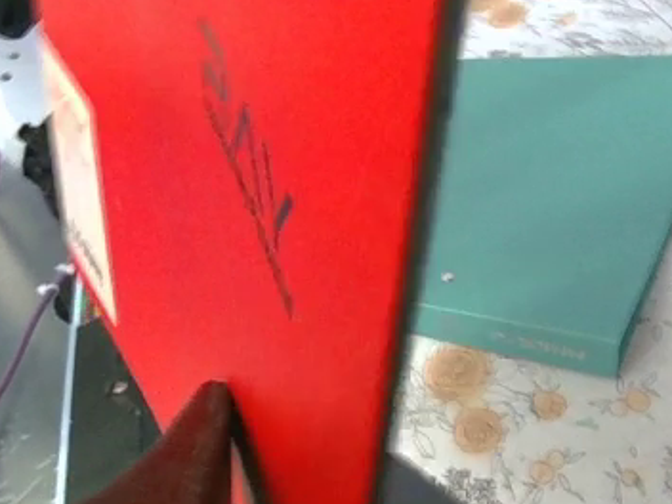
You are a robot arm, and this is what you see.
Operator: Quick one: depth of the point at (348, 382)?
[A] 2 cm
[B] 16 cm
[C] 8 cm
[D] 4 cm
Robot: C
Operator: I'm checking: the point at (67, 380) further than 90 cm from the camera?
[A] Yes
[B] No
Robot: B
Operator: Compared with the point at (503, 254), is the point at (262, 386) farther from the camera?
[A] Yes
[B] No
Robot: B
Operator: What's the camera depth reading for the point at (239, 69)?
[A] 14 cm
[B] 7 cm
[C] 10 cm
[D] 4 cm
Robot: C
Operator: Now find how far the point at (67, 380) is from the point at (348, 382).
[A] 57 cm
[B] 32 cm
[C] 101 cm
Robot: A
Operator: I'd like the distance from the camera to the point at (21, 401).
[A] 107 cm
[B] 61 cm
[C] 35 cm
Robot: B
